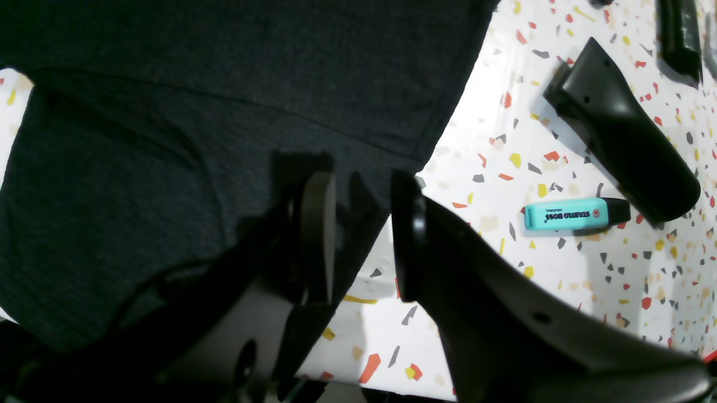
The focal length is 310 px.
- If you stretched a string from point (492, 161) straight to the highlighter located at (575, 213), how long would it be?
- Around 8.1 cm
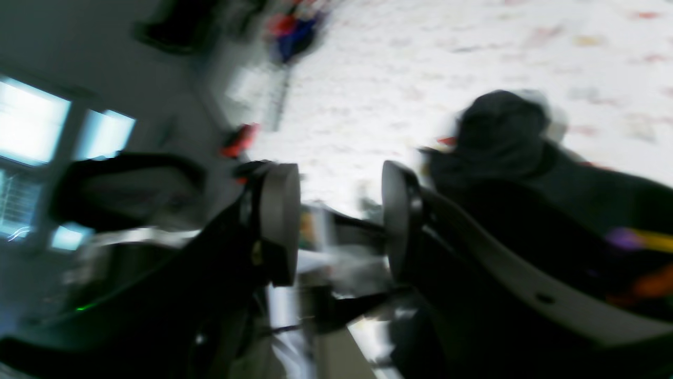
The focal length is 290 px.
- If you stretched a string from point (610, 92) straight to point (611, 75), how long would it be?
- Around 1.3 cm
